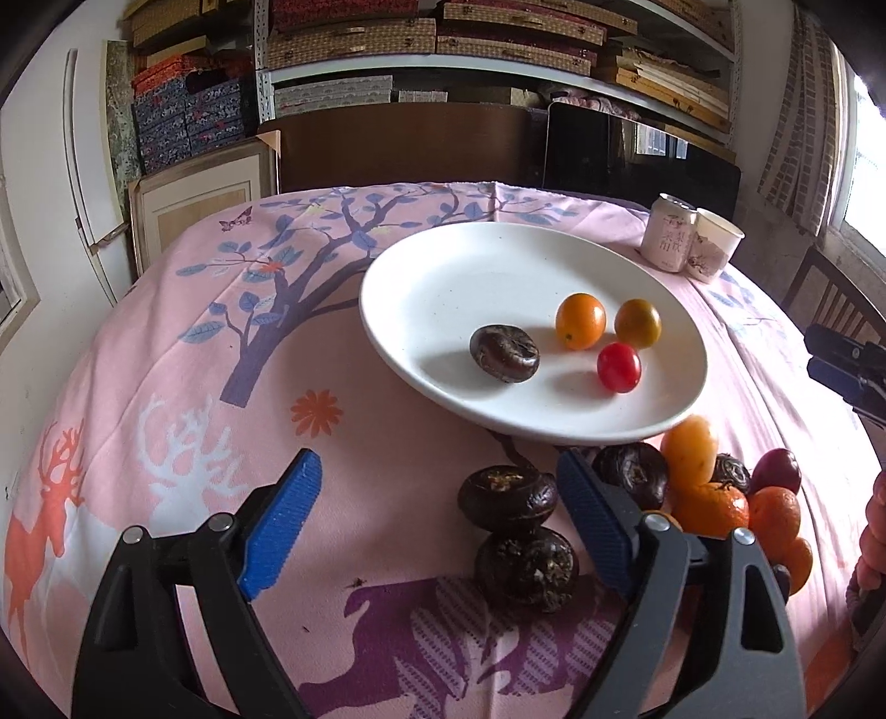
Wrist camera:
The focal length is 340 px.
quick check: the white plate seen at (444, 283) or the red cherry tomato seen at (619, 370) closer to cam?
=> red cherry tomato
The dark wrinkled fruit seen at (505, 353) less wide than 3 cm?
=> No.
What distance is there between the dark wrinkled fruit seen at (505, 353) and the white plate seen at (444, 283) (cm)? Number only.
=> 11.4
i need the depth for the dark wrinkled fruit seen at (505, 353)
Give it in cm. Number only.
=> 18.1
